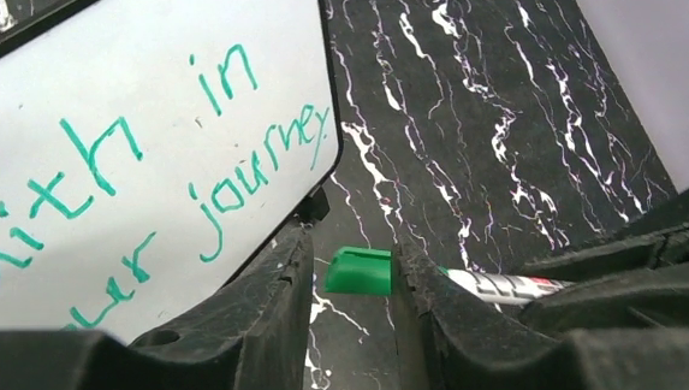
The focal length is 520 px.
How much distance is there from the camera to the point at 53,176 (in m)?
0.21

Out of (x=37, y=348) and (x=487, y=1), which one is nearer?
(x=37, y=348)

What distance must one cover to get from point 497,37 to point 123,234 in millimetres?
467

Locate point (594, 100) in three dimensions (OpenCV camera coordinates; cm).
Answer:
(30.2, -11.4, 61.4)

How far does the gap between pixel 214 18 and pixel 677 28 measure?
1.928ft

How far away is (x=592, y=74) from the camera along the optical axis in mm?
627

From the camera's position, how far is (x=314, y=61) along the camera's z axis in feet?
1.07

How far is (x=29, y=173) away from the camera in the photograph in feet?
0.66

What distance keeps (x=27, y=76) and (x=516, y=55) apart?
1.681ft

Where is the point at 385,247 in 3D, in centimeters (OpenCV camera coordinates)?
(3.5, 4.3, 43.5)

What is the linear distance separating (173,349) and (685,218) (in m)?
0.19

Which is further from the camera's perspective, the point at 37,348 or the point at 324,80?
the point at 324,80

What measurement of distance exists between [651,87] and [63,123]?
0.67m

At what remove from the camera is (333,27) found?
48.5cm

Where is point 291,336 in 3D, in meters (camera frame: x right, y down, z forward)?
(-0.010, 0.027, 0.102)

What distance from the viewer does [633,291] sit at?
6.83 inches

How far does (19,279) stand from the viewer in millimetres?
219

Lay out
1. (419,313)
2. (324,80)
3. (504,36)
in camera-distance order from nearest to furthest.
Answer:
(419,313), (324,80), (504,36)

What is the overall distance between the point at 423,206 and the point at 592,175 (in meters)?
0.23

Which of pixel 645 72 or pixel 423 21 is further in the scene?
pixel 645 72

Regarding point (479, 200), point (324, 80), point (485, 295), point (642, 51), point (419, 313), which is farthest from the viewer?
point (642, 51)

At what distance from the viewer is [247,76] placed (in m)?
0.28

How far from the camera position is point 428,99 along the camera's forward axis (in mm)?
504
